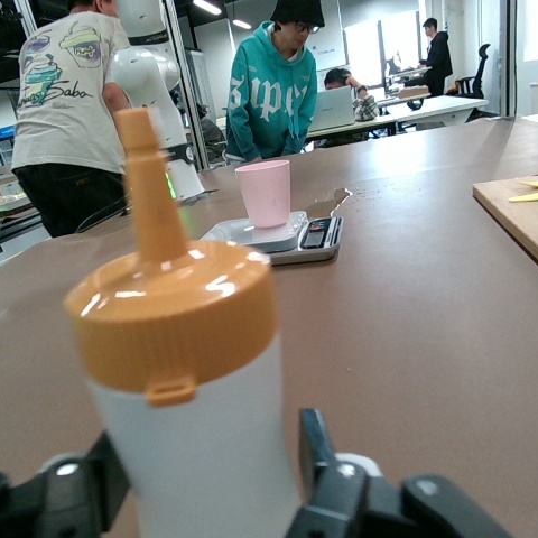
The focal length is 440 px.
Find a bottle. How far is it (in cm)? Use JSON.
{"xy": [175, 330], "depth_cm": 7.4}
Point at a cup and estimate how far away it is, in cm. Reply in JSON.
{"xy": [265, 182], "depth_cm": 57.4}
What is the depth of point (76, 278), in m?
0.702
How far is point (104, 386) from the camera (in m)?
0.080
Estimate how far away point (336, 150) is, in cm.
157.7
